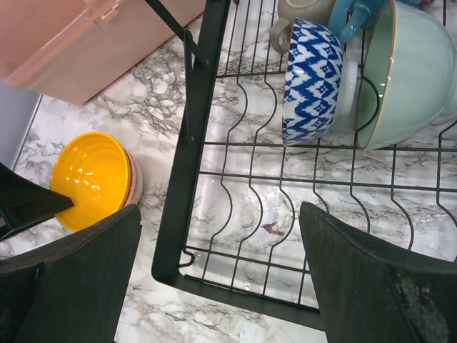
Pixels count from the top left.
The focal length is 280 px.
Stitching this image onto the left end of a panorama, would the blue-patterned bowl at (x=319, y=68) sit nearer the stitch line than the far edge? Yes
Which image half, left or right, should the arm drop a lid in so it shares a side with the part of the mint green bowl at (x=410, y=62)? Right
